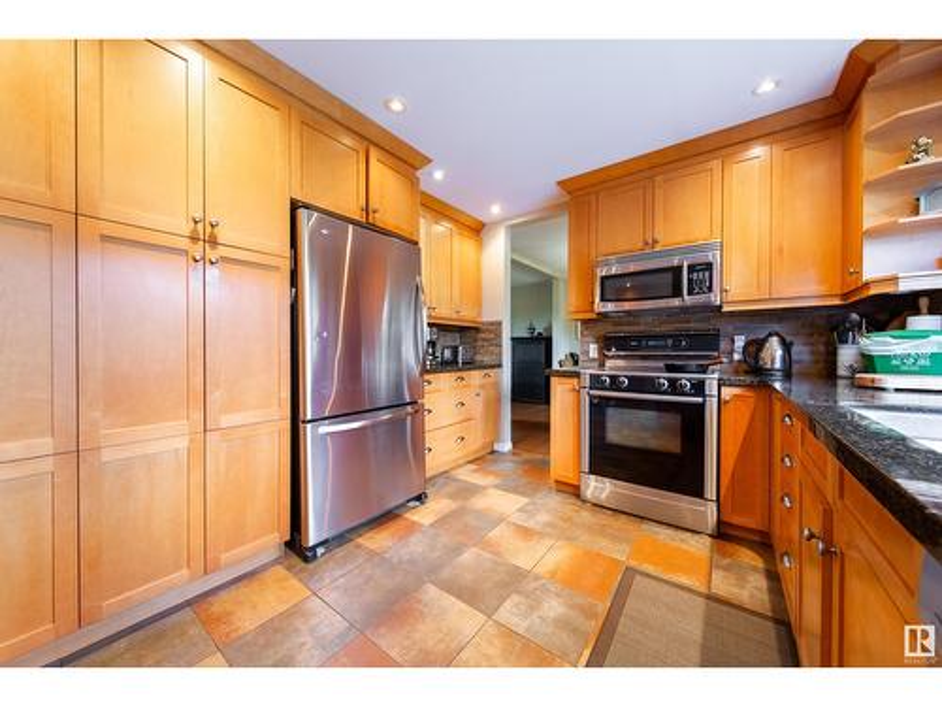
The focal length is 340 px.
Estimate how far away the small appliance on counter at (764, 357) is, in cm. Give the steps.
Edges: (743, 354), (791, 354)
Actual span: about 28.2 cm
Span in the image = 791 - 743 = 48 px
Depth = focal length * actual span / span in the image = 340 * 28.2 / 48 = 199.8 cm
